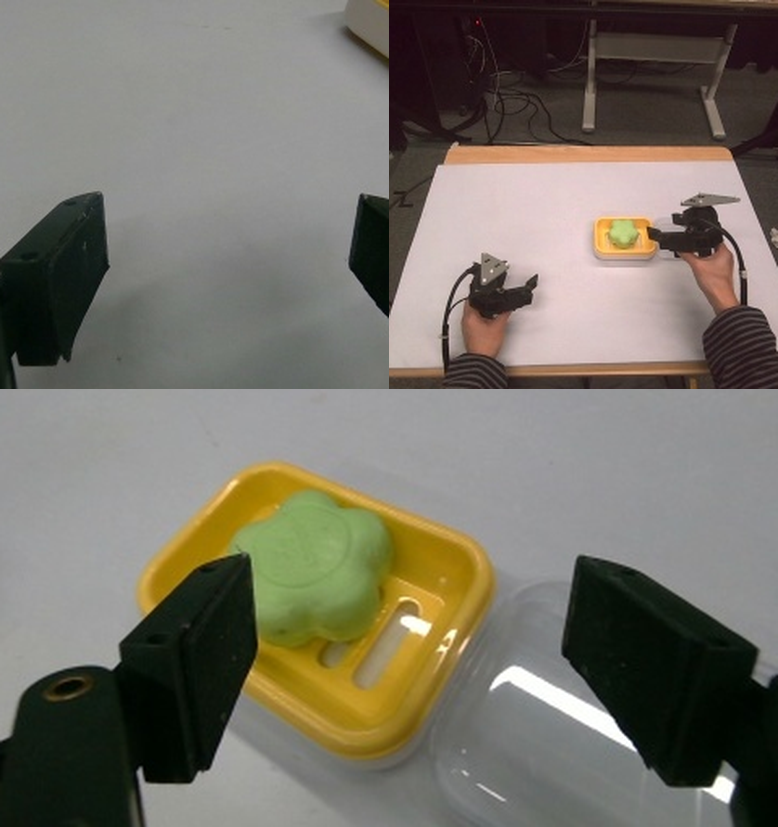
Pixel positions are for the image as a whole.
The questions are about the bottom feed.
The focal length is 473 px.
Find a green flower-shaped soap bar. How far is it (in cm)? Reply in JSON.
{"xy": [312, 563], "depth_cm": 17.3}
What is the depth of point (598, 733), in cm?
17.0
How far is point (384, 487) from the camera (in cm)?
25.2
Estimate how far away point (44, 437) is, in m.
0.32
